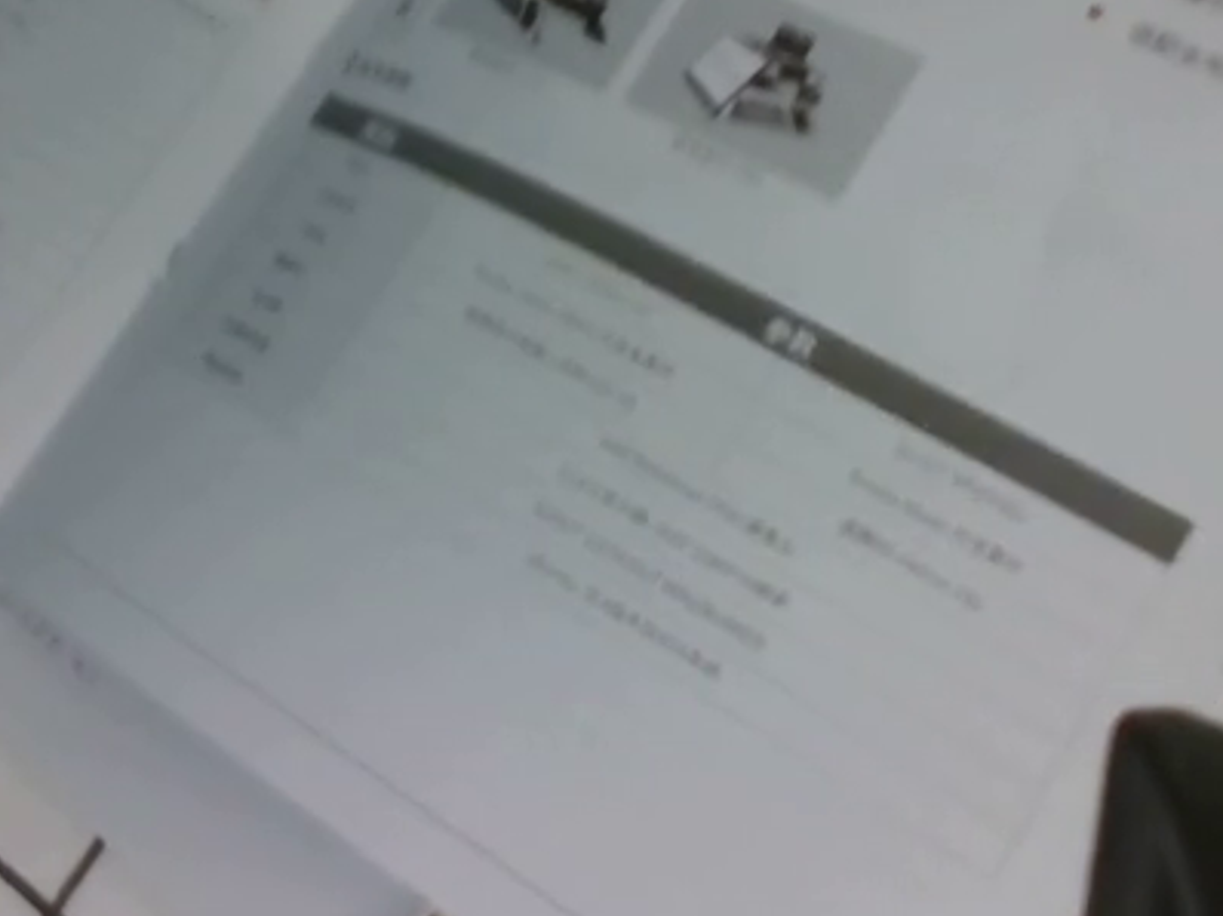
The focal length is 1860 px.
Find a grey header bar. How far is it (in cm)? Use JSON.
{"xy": [1064, 481], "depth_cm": 29.2}
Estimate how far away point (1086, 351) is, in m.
0.297
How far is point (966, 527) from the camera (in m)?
0.293
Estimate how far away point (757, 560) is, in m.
0.302
